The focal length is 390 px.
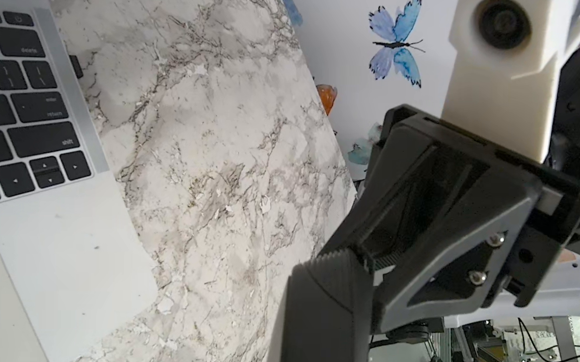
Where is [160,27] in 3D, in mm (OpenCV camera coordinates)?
(-120, -133, 382)

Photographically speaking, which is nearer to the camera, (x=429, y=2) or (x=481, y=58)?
(x=481, y=58)

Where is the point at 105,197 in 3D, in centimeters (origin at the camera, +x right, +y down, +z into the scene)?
(-12.8, 1.2, 28.0)

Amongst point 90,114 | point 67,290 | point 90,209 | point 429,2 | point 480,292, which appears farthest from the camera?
point 429,2

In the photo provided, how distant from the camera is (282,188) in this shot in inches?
20.25

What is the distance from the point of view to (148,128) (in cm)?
33.9

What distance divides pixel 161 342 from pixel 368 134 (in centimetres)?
56.3

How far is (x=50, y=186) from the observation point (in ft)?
0.817

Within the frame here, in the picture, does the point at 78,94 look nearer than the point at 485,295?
No

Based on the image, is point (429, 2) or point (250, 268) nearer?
point (250, 268)

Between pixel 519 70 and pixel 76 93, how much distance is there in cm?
27.0

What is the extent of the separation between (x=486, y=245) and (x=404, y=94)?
0.591m

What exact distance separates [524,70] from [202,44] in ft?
1.180

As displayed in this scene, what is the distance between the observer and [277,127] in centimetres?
53.9

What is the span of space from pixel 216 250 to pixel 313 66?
1.525 feet

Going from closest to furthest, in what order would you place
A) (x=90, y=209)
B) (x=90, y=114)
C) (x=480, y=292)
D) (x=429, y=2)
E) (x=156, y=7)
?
1. (x=480, y=292)
2. (x=90, y=209)
3. (x=90, y=114)
4. (x=156, y=7)
5. (x=429, y=2)

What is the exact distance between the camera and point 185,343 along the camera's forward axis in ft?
1.049

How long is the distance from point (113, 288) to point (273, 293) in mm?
214

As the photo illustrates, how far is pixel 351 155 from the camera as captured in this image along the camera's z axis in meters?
0.792

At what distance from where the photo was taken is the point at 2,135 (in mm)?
232

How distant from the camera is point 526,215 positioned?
0.479 ft

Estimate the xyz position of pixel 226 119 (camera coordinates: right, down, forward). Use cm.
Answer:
(-6.8, -6.1, 43.8)

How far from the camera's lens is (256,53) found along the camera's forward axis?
0.532 meters
